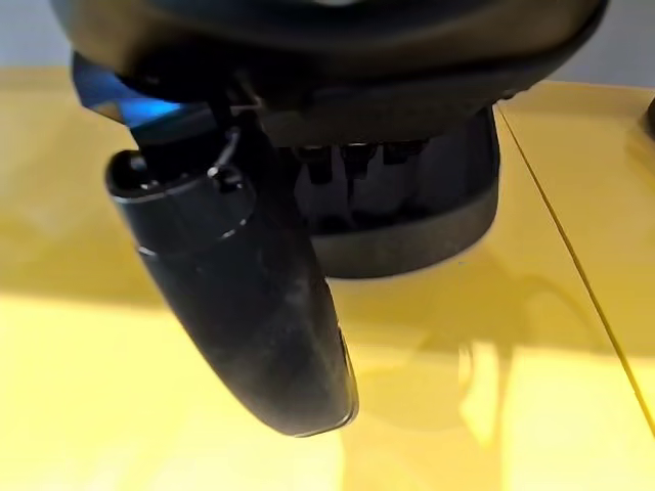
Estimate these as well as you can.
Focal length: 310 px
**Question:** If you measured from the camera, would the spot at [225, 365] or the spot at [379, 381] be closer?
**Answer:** spot at [225, 365]

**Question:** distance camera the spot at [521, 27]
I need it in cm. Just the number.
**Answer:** 4.4

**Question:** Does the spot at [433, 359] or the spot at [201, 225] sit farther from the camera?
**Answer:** spot at [433, 359]

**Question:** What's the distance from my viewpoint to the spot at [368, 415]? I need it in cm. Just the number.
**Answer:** 15.2

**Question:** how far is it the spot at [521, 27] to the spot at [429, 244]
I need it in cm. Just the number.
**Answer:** 12.6

